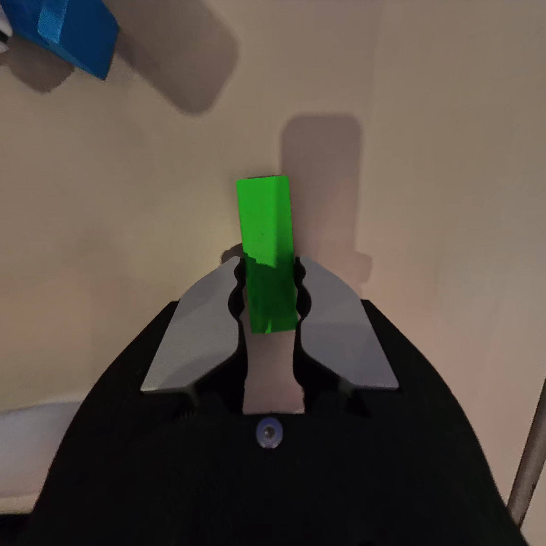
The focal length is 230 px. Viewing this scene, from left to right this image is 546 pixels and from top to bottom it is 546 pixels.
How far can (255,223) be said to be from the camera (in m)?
0.13

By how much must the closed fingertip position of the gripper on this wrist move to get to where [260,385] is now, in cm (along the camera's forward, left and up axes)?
(3.8, 0.9, -9.6)

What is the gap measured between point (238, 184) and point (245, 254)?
0.04 meters

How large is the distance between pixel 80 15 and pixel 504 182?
0.25 metres

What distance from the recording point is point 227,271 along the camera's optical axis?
11.3cm

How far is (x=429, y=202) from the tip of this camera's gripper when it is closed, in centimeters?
11.1

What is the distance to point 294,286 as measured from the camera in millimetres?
135

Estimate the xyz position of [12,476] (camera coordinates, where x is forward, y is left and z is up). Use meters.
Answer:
(0.201, 0.229, -0.179)

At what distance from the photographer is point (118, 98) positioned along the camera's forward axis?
0.13 m

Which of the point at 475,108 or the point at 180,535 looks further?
the point at 475,108

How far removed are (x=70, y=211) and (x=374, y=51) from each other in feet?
0.68

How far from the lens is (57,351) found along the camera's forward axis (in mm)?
173

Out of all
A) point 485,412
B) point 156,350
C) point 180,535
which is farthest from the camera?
point 485,412

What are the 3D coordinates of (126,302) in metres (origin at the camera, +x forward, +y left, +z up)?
(0.164, 0.105, -0.021)

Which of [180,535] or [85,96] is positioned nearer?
[180,535]

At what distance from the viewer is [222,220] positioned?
152mm

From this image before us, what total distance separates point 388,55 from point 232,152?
0.10 metres

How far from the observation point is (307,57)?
130mm

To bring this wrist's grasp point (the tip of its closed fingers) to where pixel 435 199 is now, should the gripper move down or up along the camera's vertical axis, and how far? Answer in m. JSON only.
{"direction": "up", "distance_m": 0.042}

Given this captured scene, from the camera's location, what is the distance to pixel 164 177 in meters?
0.14

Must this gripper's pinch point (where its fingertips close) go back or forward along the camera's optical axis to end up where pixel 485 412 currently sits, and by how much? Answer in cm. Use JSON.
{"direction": "forward", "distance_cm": 4.6}

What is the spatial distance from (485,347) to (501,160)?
13.3 centimetres

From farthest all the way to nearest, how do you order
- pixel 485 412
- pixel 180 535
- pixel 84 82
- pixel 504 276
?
pixel 485 412
pixel 504 276
pixel 84 82
pixel 180 535

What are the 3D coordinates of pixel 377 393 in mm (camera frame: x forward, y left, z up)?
(62, -28, -33)

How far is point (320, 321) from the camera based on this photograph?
84 mm

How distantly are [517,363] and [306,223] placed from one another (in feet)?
0.66

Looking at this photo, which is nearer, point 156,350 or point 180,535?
point 180,535
